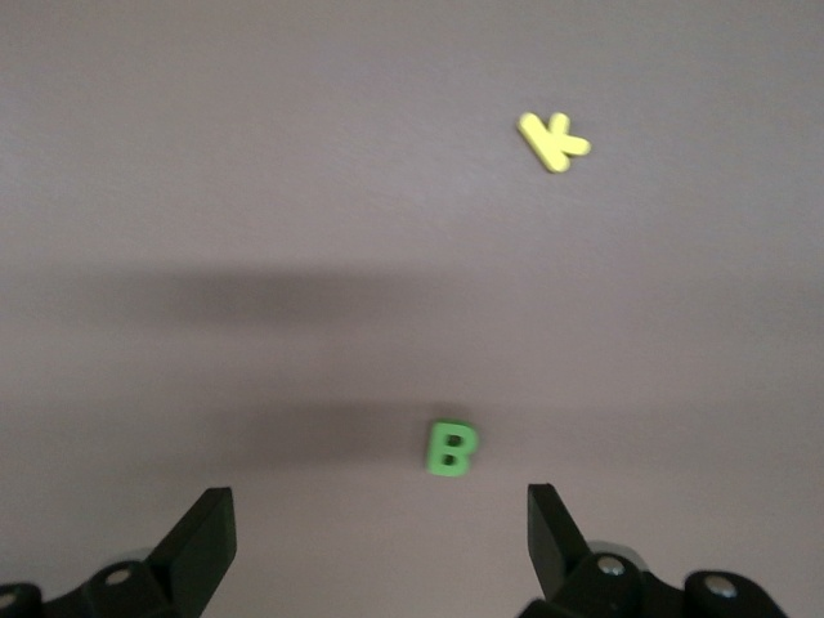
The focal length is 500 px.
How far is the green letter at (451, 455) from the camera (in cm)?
29.6
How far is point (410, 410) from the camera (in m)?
0.278
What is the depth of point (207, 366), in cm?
26.8
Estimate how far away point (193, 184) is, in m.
0.252
